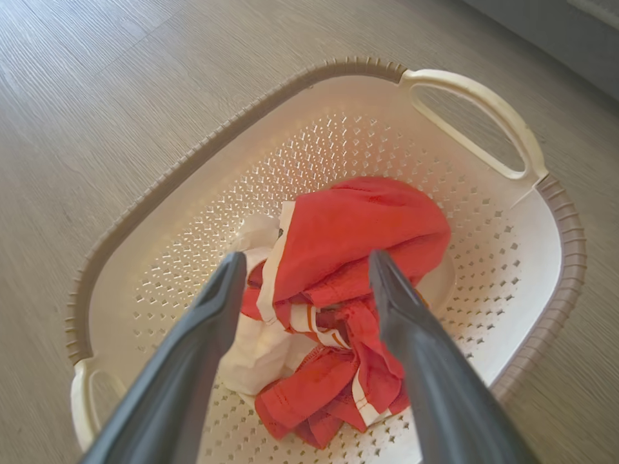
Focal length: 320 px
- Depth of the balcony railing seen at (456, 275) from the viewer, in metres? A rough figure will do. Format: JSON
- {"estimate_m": null}
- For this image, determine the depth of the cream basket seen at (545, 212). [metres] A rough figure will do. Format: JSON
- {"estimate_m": 0.19}
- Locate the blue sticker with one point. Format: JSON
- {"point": null}
